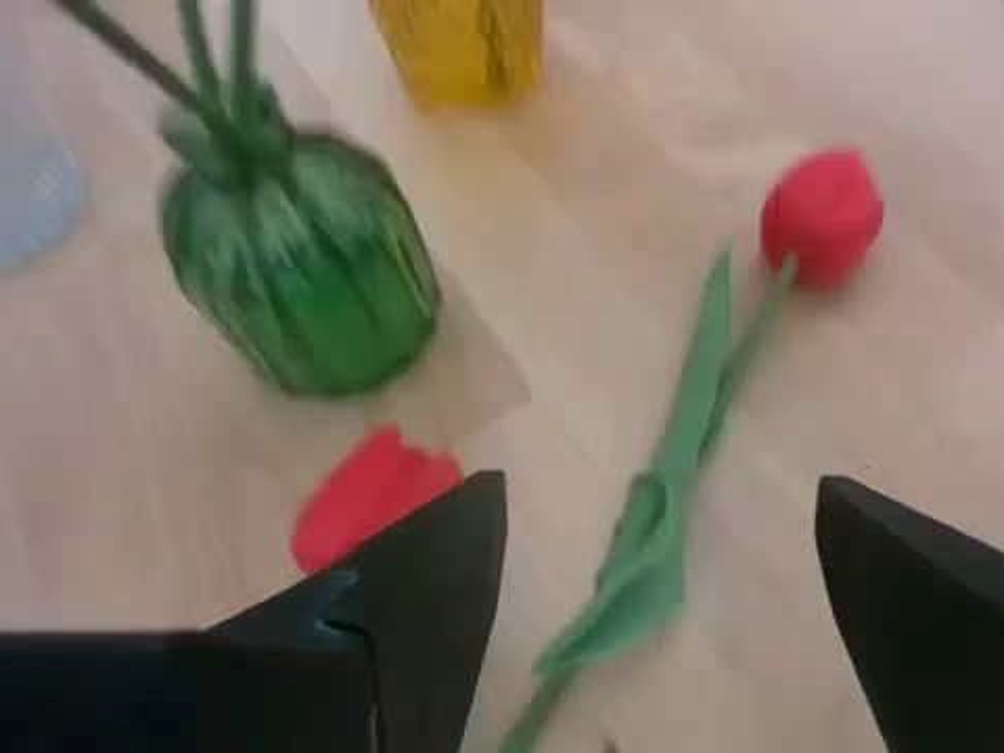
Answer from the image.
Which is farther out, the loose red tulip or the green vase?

the loose red tulip

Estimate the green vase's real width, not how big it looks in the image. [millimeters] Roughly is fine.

around 60 mm

